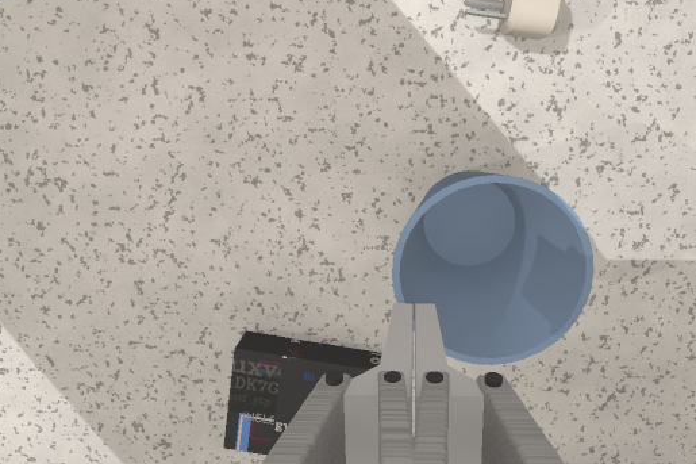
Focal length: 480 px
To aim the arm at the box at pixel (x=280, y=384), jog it 0.072 metres left and 0.072 metres down.
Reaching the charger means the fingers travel 0.047 metres right, 0.121 metres up and 0.060 metres forward.
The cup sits 0.094 metres from the gripper's fingertips.
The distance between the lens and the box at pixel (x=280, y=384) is 0.260 metres.
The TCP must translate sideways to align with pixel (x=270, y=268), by 0.080 metres left.
